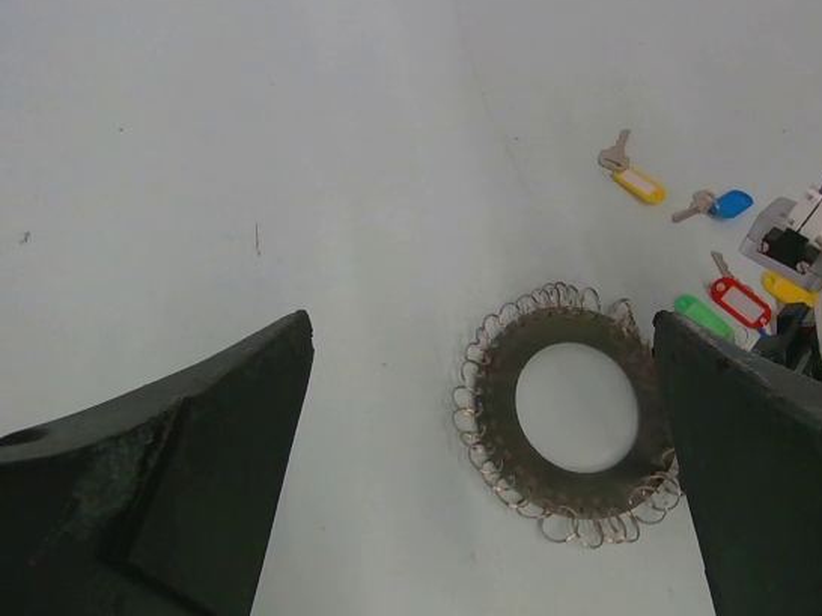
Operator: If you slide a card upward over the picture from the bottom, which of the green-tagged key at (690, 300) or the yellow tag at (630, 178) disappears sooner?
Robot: the green-tagged key
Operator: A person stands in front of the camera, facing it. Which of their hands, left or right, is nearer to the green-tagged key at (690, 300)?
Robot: left
